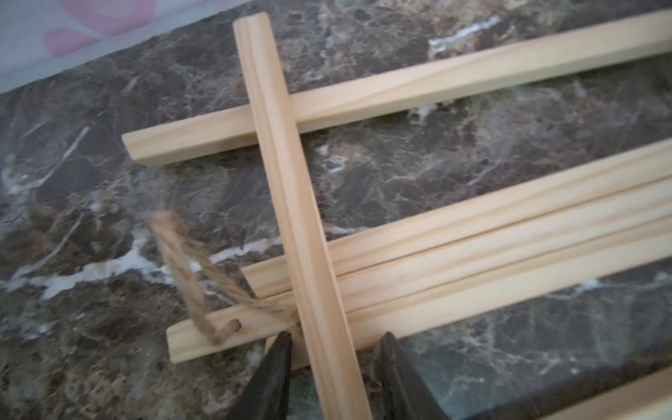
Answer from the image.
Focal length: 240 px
Q1. closer one? the spot at <448, 248> / the spot at <68, 245>
A1. The spot at <448, 248>.

Q2. Give me the depth of the spot at <289, 312>.
A2. Approximately 107 mm.

Q3. In this picture, how far from the camera is the spot at <267, 165>?
A3. Approximately 95 mm.

